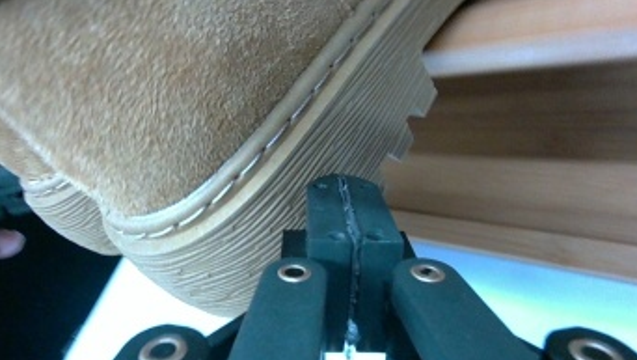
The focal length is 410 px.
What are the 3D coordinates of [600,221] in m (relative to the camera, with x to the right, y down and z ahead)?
(0.175, 0.025, 0.256)

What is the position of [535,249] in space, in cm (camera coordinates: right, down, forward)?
(14.0, 4.5, 26.6)

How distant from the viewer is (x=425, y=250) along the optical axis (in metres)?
0.311

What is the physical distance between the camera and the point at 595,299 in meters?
0.241

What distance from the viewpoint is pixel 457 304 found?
65 millimetres

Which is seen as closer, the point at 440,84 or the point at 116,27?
the point at 116,27

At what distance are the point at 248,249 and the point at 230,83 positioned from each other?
4.5 centimetres

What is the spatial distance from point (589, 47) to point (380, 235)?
8.8cm

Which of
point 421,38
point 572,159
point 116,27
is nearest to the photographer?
point 116,27

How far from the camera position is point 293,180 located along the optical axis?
10.4 centimetres

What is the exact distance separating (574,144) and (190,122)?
28.0 cm

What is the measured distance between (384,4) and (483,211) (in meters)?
0.210

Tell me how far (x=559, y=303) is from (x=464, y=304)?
0.229 metres

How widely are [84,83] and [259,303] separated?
75 millimetres

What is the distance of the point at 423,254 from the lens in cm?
31.0

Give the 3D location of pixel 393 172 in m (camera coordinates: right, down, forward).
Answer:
(0.066, -0.007, 0.358)

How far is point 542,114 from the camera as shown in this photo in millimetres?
313

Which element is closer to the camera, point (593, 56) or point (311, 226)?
point (311, 226)

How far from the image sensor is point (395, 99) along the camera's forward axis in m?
0.132

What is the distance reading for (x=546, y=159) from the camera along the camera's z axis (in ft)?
0.966

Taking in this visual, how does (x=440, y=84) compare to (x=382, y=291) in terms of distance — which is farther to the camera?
(x=440, y=84)

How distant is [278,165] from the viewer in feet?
0.313

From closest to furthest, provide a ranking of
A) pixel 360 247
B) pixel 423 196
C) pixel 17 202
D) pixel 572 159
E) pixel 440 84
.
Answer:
pixel 360 247 → pixel 17 202 → pixel 572 159 → pixel 423 196 → pixel 440 84
